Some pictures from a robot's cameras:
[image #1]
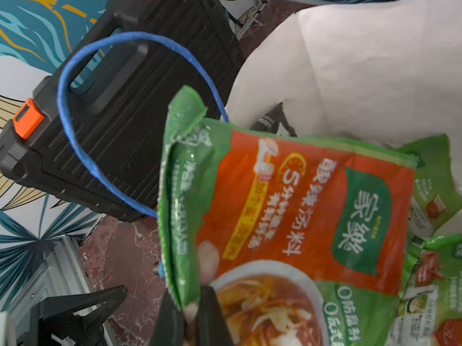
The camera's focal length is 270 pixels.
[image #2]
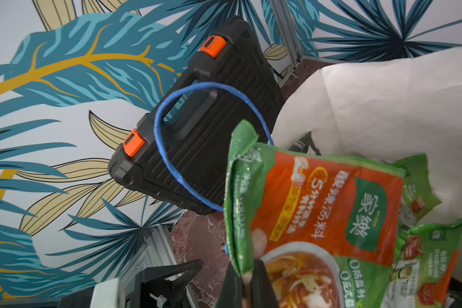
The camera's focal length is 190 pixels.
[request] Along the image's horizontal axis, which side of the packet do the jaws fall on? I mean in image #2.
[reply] left
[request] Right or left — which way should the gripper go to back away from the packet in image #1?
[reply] left
